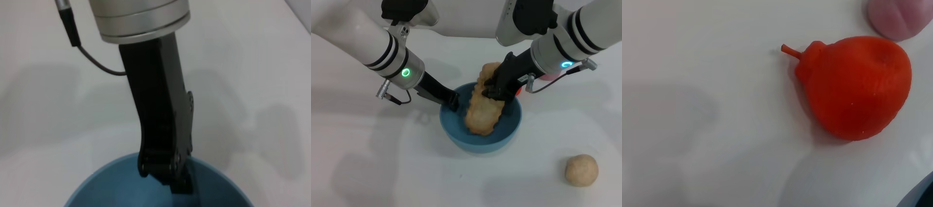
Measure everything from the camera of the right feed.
Do you know how wide the red-orange lumpy fruit toy at (856, 87) is? Answer in centimetres.
8.1 cm, roughly.

Checking: how far is the red-orange lumpy fruit toy at (856, 87) from my camera right now? Answer in centimetres.
Looks like 24.8 cm.

What is the direct line distance between the pink fruit toy at (902, 5) and the red-orange lumpy fruit toy at (856, 87)? Answer in centimetres.
~13.0 cm

